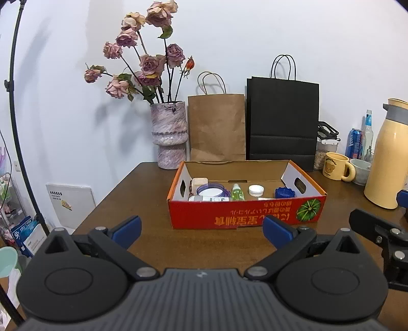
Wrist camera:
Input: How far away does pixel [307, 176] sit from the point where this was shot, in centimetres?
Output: Measured from the camera, pixel [307, 176] is 42.4 centimetres away.
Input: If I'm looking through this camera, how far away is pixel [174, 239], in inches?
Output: Pixel [174, 239] sits 13.7 inches from the camera.
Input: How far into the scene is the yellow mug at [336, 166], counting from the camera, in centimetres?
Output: The range from the camera to the yellow mug at [336, 166] is 53.7 centimetres.
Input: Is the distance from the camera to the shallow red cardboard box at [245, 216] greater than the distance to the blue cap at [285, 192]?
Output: No.
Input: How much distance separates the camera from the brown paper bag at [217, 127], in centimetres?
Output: The camera sees the brown paper bag at [217, 127] at a depth of 66.1 centimetres.
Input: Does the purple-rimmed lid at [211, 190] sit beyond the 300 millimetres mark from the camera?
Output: Yes.
